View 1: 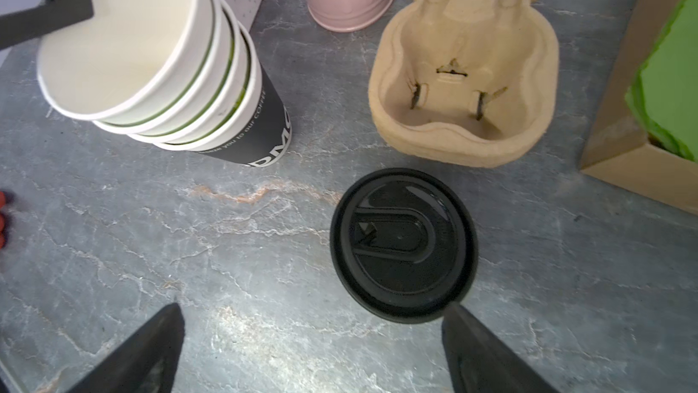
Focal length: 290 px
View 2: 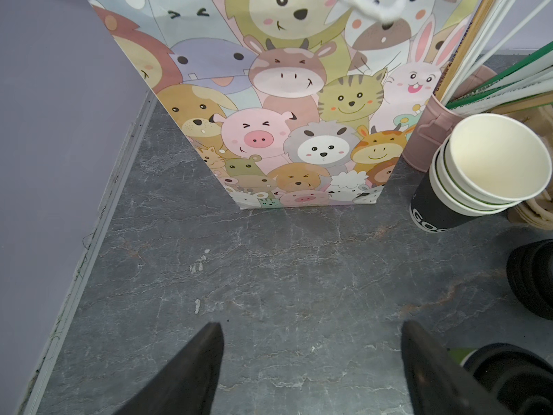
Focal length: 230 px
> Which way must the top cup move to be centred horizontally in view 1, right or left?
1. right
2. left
1. right
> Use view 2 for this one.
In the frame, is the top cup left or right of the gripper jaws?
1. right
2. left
1. right
